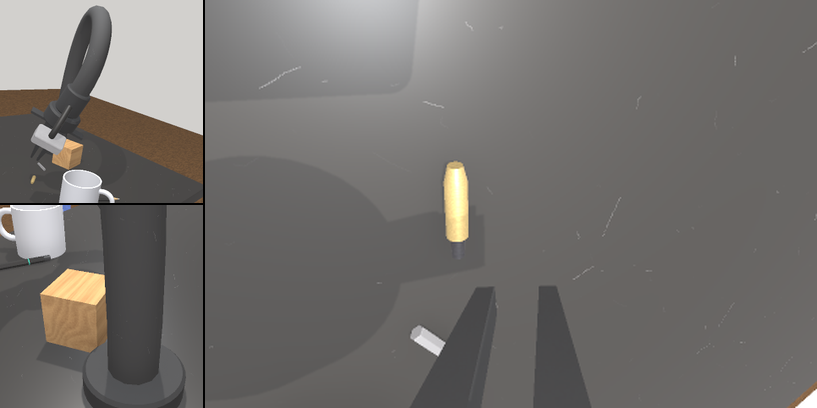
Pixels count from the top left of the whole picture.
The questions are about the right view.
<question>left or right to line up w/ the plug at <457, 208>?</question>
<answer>left</answer>
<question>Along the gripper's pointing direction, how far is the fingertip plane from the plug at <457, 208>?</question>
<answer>about 5.0 centimeters</answer>
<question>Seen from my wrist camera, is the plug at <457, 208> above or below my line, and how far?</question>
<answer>0.3 centimeters up</answer>
